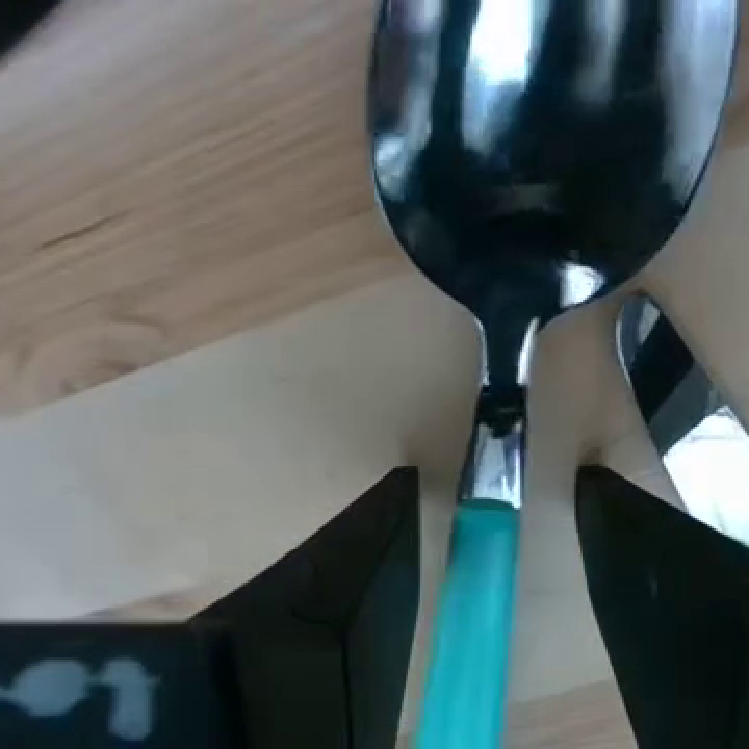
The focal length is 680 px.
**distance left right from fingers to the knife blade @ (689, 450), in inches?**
Maybe 1.1 inches right.

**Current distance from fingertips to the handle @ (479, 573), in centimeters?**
1.3 centimeters in a straight line.

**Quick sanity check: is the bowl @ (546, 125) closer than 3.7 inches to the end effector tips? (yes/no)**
Yes

